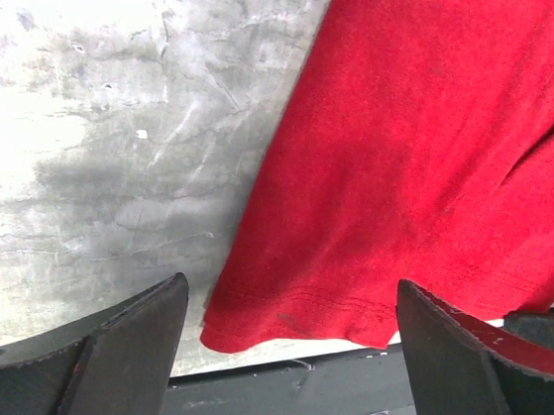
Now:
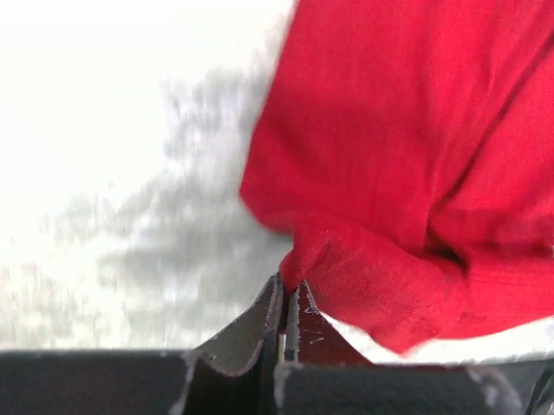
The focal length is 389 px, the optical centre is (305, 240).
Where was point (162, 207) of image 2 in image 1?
[216, 156]
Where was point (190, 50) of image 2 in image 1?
out of view
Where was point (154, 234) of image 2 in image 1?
[205, 192]
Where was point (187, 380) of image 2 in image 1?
on the gripper
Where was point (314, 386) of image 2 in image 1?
on the gripper
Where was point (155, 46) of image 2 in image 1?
out of view
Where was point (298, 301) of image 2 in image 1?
on the gripper
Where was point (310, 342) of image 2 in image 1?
on the gripper
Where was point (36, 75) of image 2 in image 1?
out of view
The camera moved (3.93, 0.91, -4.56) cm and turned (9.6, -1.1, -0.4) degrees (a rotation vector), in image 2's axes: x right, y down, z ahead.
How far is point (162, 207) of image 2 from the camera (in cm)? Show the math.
Match in image 1: (216, 156)
Lens distortion: small
Corrected for the turn = (216, 156) rotated by (-9.6, 1.1, 0.4) degrees = (226, 222)
Shift in x = 226 - 162 = 64 px
Pixels from centre = 226 - 305 = -79 px
Depth = (focal length × move right - pixels from centre × move ahead) / shift = (389 × 3.93 - (-79) × (-4.56)) / 64 = (1528.77 - 360.24) / 64 = 1168.53 / 64 = 18.3 cm
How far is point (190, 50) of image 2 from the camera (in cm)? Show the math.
Match in image 1: out of view, so can't triangulate
Depth ≈ 15.6 cm
